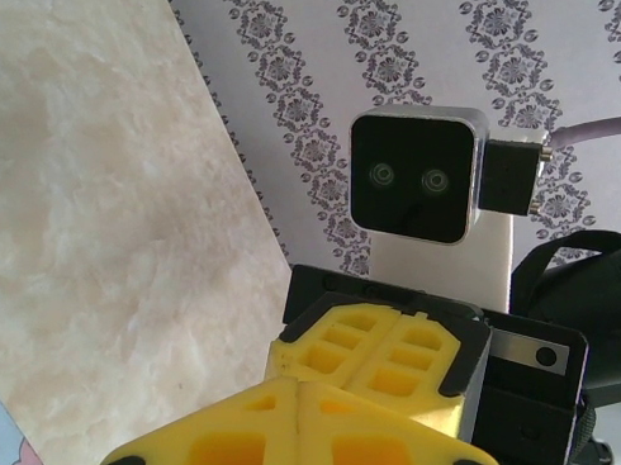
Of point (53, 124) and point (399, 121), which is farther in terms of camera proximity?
point (53, 124)

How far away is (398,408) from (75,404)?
27.2cm

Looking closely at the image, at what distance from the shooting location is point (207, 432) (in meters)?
0.071

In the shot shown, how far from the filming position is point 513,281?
0.240m

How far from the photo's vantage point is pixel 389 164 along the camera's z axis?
0.546ft

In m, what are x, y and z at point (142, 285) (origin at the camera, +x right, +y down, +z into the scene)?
(-0.136, 0.043, 0.401)

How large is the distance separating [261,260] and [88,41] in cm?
30.1

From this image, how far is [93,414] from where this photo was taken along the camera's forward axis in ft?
1.055

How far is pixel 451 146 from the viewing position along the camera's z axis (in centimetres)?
15.6

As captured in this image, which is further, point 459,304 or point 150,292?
point 150,292

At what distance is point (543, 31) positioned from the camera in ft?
1.873

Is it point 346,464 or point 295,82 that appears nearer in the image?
point 346,464

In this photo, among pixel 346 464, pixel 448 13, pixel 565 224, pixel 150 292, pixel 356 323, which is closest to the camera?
pixel 346 464

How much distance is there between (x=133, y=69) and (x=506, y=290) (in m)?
0.426

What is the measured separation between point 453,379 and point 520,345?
0.056 meters

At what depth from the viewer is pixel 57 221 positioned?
0.342 m

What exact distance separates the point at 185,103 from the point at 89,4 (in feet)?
0.460

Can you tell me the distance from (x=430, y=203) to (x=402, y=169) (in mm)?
15

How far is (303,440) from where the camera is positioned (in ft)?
0.225

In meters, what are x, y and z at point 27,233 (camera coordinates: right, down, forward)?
(-0.184, 0.001, 0.316)

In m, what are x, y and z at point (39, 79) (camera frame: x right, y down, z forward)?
(-0.204, -0.116, 0.365)

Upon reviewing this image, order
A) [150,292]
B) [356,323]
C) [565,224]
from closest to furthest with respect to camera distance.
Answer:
[356,323] → [150,292] → [565,224]

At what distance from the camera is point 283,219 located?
2.391 ft
